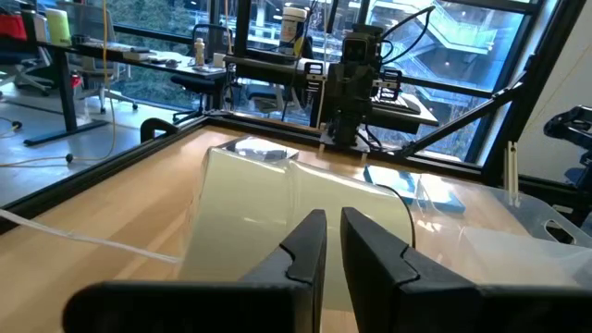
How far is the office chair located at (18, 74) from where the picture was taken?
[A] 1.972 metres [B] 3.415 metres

[B] 3.415 metres

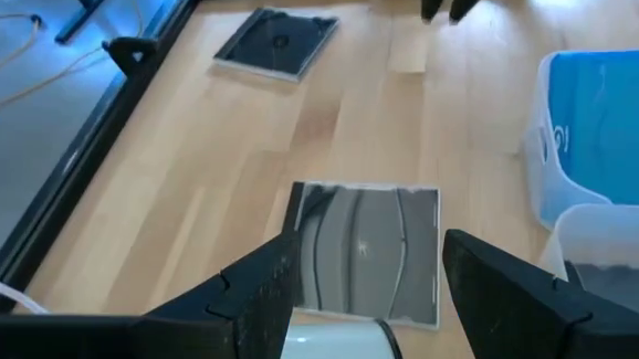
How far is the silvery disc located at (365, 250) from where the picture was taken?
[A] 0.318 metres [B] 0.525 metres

[A] 0.318 metres

